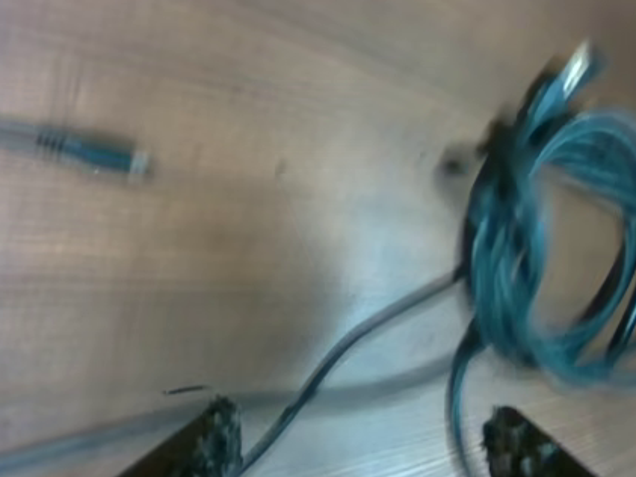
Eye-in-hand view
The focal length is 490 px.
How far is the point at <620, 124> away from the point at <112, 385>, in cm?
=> 58.0
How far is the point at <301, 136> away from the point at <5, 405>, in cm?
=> 20.1
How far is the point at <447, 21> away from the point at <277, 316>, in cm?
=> 25.6
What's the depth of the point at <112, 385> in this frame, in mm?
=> 253
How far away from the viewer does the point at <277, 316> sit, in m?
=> 0.302
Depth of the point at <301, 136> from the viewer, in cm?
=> 30.4
